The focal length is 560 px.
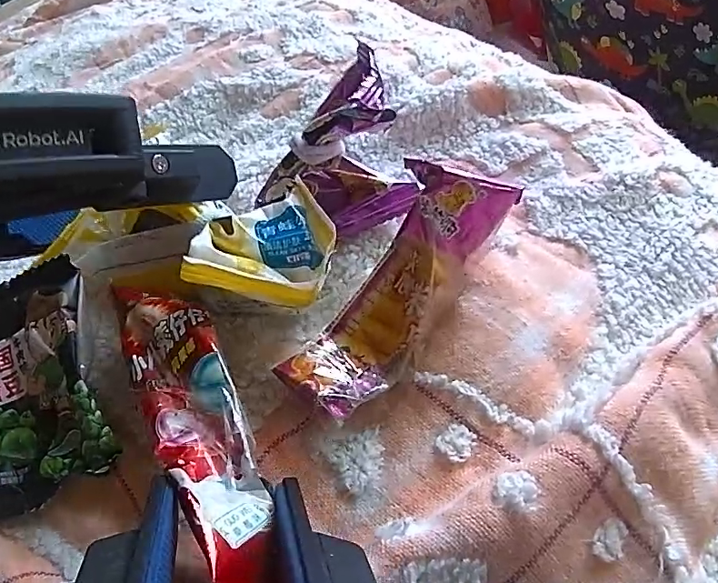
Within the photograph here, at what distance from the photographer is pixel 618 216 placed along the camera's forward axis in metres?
0.18

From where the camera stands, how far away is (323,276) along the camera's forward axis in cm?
15.7

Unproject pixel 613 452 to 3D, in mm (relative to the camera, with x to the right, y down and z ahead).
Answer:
(58, 33, 112)

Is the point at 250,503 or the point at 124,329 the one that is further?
the point at 124,329

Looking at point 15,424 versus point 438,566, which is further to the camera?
point 15,424

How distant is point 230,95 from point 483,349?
0.17 meters

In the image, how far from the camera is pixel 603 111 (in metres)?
0.22

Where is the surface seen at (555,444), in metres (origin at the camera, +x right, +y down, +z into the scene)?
(0.046, 0.032, 0.117)

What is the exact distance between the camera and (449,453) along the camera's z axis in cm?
13.1

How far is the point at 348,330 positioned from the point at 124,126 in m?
0.08

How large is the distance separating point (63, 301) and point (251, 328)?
59mm

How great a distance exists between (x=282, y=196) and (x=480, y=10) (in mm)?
1308

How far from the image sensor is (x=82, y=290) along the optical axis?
0.15 meters

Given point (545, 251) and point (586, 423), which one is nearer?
point (586, 423)

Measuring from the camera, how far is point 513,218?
18.5cm

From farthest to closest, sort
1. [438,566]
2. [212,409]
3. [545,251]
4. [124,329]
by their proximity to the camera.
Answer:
[545,251] → [124,329] → [212,409] → [438,566]

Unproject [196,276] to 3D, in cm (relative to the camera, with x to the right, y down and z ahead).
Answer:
(-4.2, -0.4, 14.0)

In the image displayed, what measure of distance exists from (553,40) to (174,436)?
3.841ft

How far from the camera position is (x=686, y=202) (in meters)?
0.18

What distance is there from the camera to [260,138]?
0.743 ft

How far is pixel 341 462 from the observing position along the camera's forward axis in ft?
0.44

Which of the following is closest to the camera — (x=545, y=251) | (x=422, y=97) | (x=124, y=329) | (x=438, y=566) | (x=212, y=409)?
(x=438, y=566)

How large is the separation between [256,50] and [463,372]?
7.85 inches
